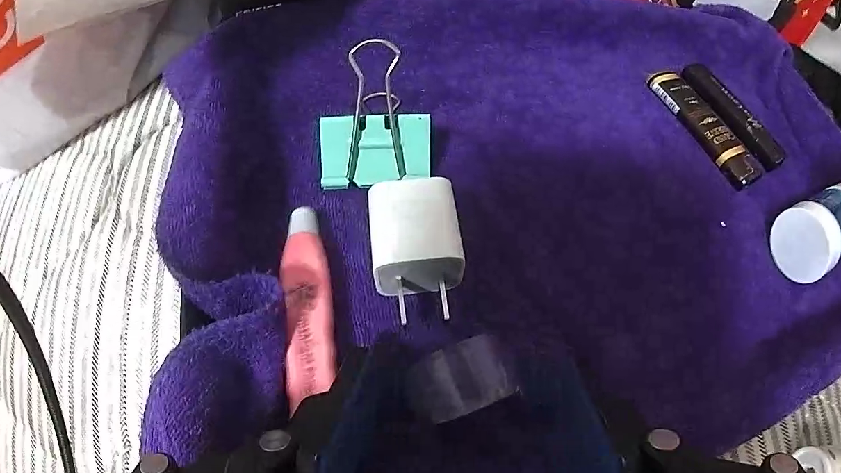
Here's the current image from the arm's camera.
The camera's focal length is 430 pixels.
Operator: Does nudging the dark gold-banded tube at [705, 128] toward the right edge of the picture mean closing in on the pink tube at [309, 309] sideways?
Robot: no
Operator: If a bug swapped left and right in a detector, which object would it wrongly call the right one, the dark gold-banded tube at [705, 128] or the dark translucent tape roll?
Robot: the dark translucent tape roll
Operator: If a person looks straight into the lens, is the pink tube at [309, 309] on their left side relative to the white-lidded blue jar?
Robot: no
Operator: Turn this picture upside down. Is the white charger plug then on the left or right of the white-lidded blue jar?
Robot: right
